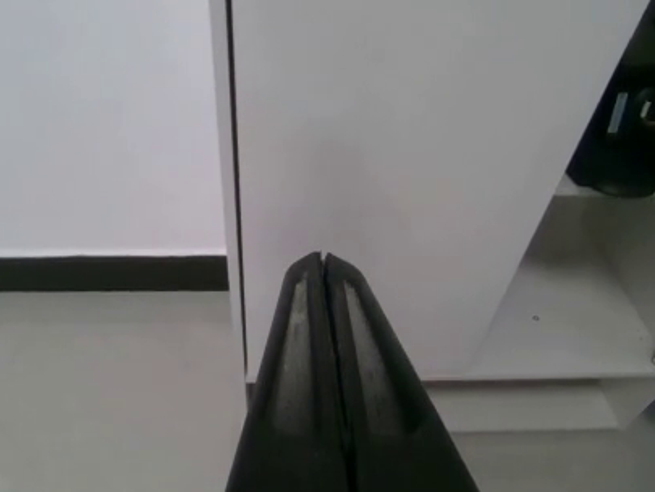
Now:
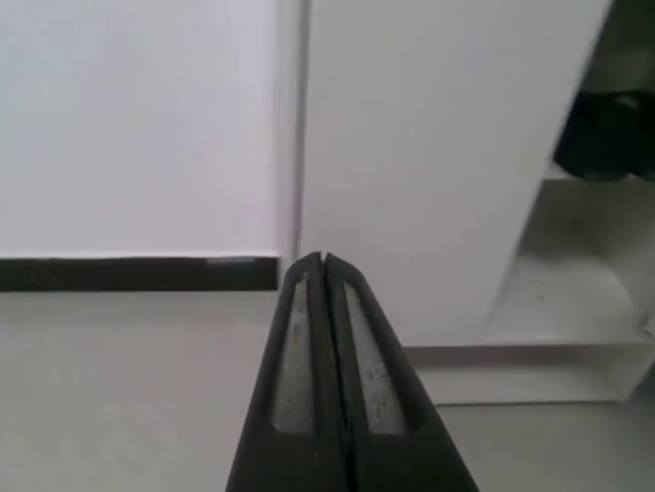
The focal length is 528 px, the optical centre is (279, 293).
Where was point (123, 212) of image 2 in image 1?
[56, 207]
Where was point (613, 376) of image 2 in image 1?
[617, 405]
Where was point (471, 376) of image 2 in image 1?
[454, 402]
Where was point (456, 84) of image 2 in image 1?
[432, 87]
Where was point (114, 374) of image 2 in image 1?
[48, 394]
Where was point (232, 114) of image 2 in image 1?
[174, 95]
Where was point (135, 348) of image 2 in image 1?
[74, 363]
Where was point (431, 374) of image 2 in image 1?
hidden
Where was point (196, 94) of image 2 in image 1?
[128, 71]
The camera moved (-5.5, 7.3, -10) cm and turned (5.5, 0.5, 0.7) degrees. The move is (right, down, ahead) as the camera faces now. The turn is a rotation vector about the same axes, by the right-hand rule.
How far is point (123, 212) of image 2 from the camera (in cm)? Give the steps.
In image 1: (56, 207)
Lens distortion: small
With the camera's turn undone = (56, 207) rotated by (-5.5, -0.5, -0.7) degrees = (52, 261)
Disparity in x = 52 - 123 = -71 px
Pixels from centre = 52 - 279 = -227 px
Depth = (focal length * move right - pixels from centre * move ahead) / disparity = (528 * (-5.5) - (-227) * (-10)) / (-71) = (-2904 - 2270) / (-71) = -5174 / (-71) = 72.9 cm
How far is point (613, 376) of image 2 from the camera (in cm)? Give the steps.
In image 1: (617, 405)
Lens distortion: small
With the camera's turn undone = (617, 405) rotated by (-5.5, -0.5, -0.7) degrees = (621, 454)
Disparity in y = 454 - 376 = 78 px
Pixels from centre = 454 - 293 = 161 px
Depth = (focal length * move down - pixels from centre * move ahead) / disparity = (528 * 7.3 - 161 * (-10)) / 78 = (3854.4 - (-1610)) / 78 = 5464.4 / 78 = 70.1 cm
